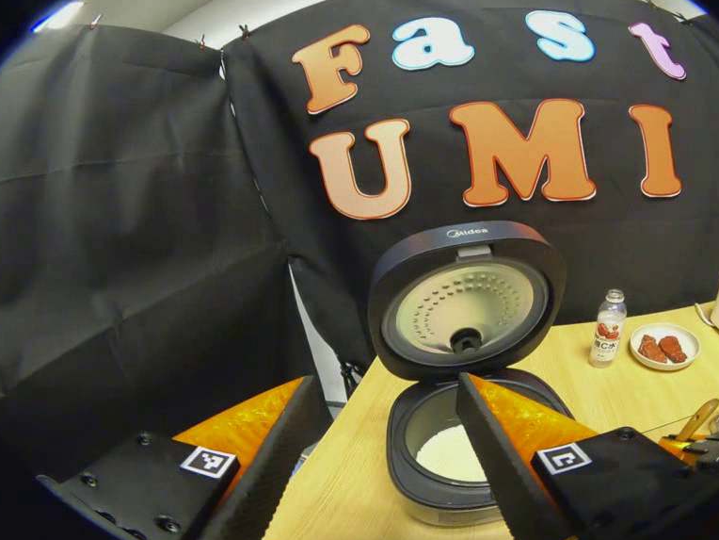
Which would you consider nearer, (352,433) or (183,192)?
(352,433)

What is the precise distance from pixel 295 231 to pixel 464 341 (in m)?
0.893

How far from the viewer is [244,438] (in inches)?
3.43

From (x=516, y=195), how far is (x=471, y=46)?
519mm

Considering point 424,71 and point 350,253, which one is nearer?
point 424,71

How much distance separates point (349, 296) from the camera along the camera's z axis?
1.211 metres

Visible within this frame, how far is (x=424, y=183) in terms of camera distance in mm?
819

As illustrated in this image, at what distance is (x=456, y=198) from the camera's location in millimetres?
789

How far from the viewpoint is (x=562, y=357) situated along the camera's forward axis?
0.572 m

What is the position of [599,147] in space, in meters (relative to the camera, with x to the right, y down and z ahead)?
(0.613, -0.354, 0.526)

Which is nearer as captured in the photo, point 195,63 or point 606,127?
point 606,127

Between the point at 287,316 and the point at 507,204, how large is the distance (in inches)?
34.86

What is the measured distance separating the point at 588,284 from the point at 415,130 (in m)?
0.708

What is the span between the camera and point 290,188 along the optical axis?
106.8cm

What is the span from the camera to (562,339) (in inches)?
25.26

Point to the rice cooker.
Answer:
[449, 473]

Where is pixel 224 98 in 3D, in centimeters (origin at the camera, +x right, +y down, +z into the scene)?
(-56.7, -78.0, 95.0)

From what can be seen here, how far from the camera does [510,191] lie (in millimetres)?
703
